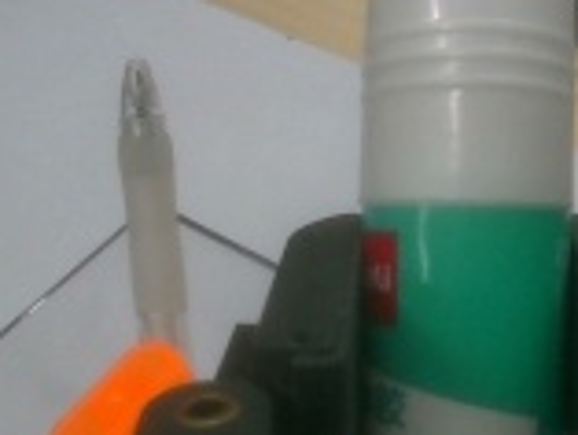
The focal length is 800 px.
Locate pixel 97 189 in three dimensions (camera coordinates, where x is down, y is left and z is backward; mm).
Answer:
(-12, 80, -353)

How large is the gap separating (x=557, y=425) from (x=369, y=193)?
1.16 inches

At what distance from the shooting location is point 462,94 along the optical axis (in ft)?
0.239

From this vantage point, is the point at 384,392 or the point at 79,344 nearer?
the point at 384,392

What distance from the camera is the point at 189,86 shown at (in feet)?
1.304

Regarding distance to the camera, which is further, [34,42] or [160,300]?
[34,42]

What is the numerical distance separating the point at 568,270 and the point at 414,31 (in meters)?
0.029

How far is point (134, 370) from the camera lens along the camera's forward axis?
0.425 ft

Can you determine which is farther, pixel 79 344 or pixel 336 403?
pixel 79 344

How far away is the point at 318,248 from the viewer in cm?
8.8

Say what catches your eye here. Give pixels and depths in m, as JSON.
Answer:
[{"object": "glue stick", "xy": [465, 337], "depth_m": 0.072}]

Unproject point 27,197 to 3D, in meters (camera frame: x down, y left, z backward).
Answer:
(-0.009, 0.109, -0.355)

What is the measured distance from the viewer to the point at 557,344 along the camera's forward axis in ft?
0.248

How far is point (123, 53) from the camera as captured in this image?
425mm

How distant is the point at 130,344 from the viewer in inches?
7.57

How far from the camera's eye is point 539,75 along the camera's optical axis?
73 millimetres

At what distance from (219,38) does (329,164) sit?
0.386 feet

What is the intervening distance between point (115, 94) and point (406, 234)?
344 mm
